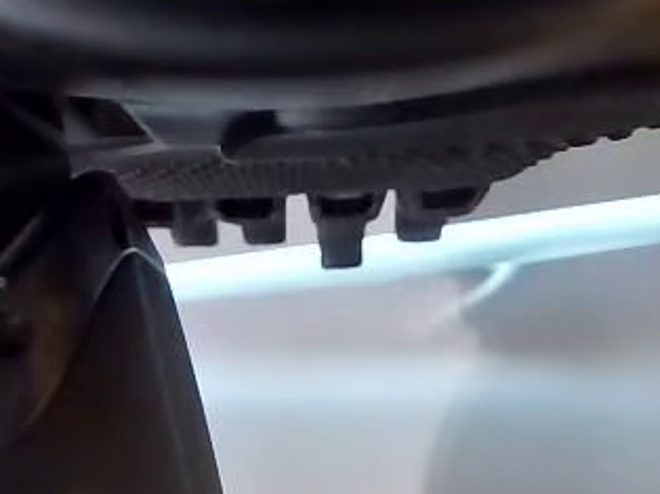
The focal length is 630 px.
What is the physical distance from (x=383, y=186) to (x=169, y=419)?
42mm

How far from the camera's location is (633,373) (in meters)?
0.15

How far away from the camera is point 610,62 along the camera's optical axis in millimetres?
70

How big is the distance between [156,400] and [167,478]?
0.01 m

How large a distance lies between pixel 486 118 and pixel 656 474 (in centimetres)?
11.8

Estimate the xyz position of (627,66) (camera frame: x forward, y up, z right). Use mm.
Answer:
(72, 18, 30)

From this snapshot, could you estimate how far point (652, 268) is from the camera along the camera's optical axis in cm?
14.3

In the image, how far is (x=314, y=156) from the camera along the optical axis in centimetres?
7.2

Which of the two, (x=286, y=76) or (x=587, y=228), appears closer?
(x=286, y=76)

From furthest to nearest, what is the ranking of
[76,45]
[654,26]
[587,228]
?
[587,228], [654,26], [76,45]

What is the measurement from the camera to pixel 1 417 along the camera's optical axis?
0.05 meters

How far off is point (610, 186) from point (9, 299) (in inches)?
5.33

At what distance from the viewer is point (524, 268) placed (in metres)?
0.15

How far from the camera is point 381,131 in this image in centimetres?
6.9

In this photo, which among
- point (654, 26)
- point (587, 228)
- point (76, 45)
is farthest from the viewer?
point (587, 228)

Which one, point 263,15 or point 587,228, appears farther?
point 587,228

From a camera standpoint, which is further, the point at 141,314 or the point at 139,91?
the point at 141,314

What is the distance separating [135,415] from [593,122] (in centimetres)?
6.1

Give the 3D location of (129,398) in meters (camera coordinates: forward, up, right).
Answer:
(0.071, -0.018, -0.024)

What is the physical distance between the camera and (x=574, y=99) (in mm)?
74

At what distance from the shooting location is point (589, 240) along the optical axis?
147 mm

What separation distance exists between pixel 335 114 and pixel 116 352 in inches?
1.40

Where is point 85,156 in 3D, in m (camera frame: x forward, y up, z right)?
(0.067, 0.010, -0.026)
